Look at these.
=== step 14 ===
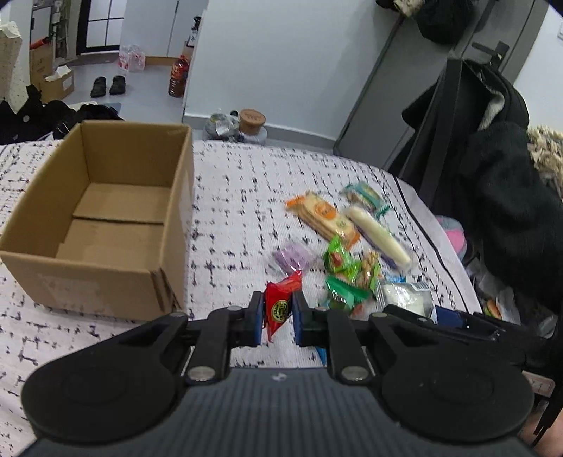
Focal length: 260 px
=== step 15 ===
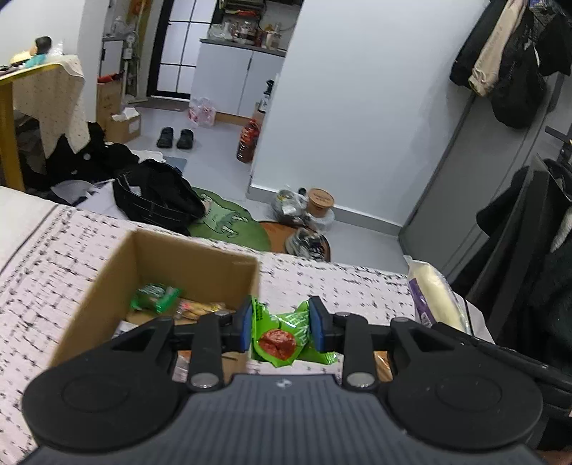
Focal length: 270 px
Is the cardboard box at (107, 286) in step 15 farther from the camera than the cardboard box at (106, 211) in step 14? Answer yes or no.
no

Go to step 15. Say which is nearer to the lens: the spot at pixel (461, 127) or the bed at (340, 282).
bed at (340, 282)

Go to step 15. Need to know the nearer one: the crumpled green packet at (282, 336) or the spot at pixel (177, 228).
crumpled green packet at (282, 336)

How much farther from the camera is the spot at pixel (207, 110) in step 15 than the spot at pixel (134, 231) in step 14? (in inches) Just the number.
67.8

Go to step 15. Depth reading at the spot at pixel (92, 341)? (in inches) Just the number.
7.6

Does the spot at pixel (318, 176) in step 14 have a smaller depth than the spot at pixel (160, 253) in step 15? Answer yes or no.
no

